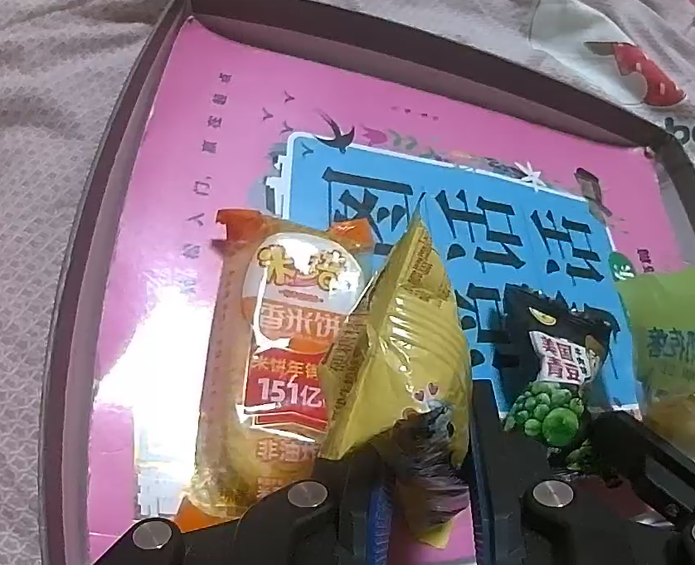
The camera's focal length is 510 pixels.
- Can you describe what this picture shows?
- A black gripper is at a yellow snack packet in a shallow dark-rimmed tray with a pink and blue printed base, with other snack packets around it on a patterned cloth.
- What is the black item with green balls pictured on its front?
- A packet of green peas
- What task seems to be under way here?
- Picking up a snack packet
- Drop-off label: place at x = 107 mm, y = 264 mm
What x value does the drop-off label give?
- The label gives an x value of 107 mm.
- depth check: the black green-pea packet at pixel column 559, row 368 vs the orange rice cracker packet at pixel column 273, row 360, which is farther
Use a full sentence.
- Comparing the black green-pea packet at pixel column 559, row 368 with the orange rice cracker packet at pixel column 273, row 360, the object at greater depth is the black green-pea packet.
